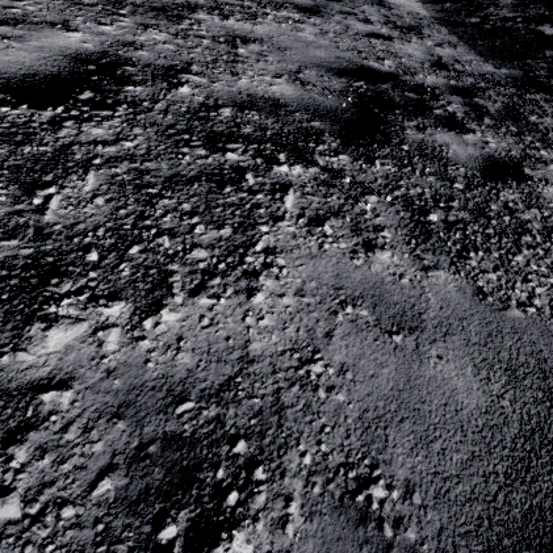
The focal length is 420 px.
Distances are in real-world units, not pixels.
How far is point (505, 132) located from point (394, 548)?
14.2 ft

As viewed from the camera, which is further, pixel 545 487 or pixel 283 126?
pixel 283 126

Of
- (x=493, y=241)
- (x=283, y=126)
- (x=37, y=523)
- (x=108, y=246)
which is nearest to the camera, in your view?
(x=37, y=523)

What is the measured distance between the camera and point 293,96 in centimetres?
334

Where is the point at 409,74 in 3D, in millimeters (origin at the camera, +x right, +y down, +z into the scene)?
(1659, -2563, 5152)

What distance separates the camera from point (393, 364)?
1553 mm

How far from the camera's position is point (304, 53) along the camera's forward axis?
435cm

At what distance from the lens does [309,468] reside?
47.4 inches

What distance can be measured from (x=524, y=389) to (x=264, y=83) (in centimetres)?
280

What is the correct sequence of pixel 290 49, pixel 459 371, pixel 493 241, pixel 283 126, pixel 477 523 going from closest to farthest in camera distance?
pixel 477 523, pixel 459 371, pixel 493 241, pixel 283 126, pixel 290 49

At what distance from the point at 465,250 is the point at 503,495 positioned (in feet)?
4.10

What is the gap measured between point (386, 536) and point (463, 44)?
9807 mm

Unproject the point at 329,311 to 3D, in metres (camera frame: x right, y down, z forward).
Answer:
(0.19, 0.12, 1.64)

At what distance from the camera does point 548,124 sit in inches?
203

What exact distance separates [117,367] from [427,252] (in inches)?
61.2

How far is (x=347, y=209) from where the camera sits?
87.4 inches

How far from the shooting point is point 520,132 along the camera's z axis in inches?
177

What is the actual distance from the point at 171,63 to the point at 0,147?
1.71 metres

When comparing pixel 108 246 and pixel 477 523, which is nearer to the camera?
pixel 477 523

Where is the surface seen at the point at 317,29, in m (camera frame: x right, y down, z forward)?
(0.55, -3.34, 5.36)

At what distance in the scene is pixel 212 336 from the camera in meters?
1.39

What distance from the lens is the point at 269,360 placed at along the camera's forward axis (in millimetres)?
1401

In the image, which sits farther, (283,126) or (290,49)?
(290,49)
